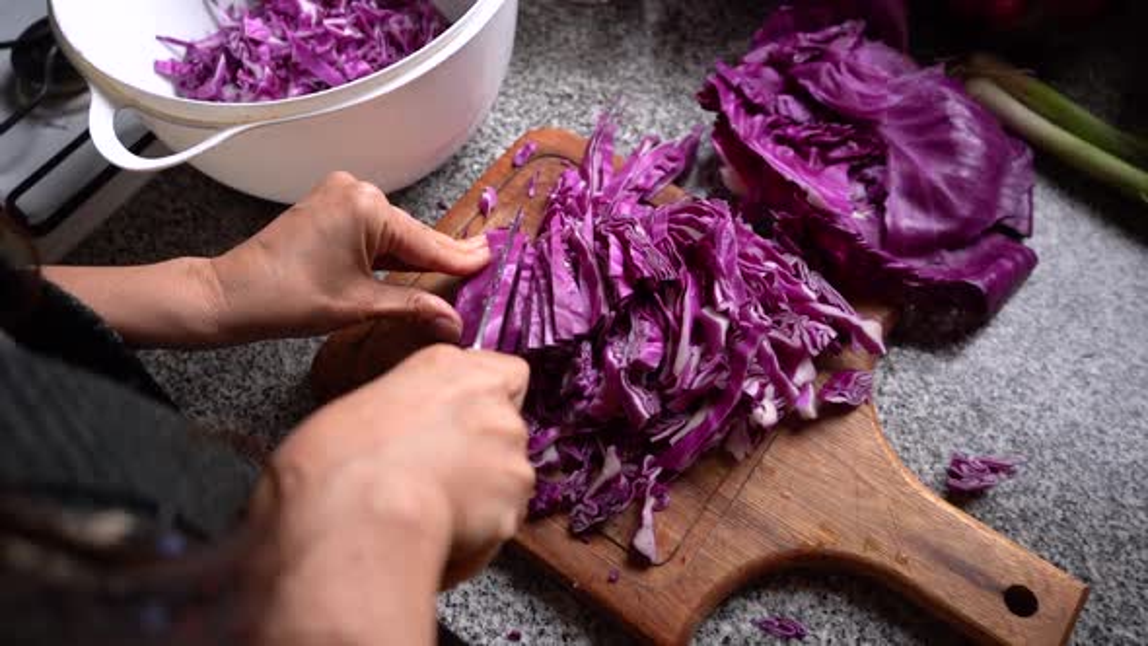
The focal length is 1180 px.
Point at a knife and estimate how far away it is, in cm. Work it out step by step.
Pixel: (497, 281)
Edges: (475, 349), (520, 207)
Apparent span = √((520 − 475)² + (349 − 207)²) = 149 px
Real span ≈ 9.0 cm
Distance = focal length × real span / apparent span = 1180 × 9.0 / 149 = 71.3 cm
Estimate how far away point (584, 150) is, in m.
0.81
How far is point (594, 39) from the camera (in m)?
0.92
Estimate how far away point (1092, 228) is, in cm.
83.4
